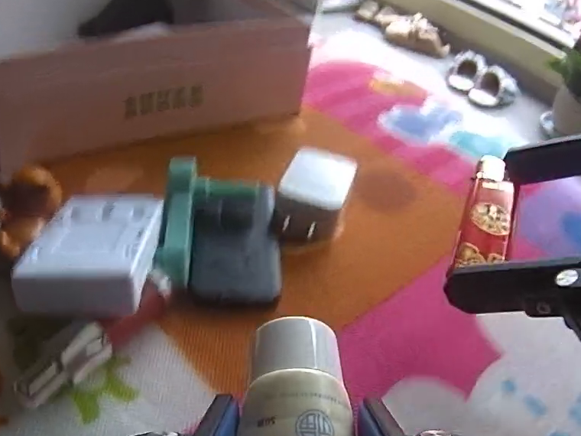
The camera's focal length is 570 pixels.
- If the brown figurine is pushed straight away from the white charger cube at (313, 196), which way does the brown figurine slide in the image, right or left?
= left
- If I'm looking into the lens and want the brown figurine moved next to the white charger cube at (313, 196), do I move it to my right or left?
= left
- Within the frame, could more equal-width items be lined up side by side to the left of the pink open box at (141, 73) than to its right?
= no
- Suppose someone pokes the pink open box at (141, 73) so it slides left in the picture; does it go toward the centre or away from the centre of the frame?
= away from the centre
